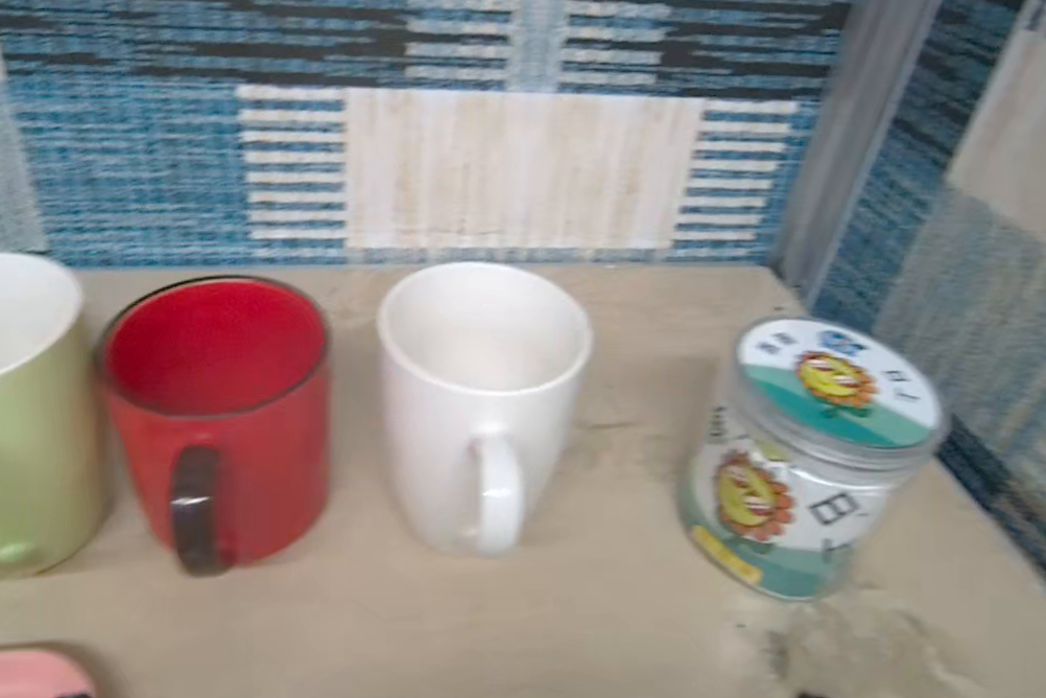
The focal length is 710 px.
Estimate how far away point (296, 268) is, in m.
0.521
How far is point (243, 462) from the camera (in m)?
0.260
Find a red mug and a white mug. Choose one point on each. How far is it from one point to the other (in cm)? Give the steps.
Red mug: at (213, 356), depth ≈ 32.2 cm
White mug: at (484, 339), depth ≈ 31.2 cm
Offset in the image plane ≈ 12.3 cm
Depth offset = 32.2 - 31.2 = 1.0 cm
Distance = √(offset in the image plane² + depth offset²) = √(12.3² + 1.0²) = 12.3 cm
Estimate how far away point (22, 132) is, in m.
0.457
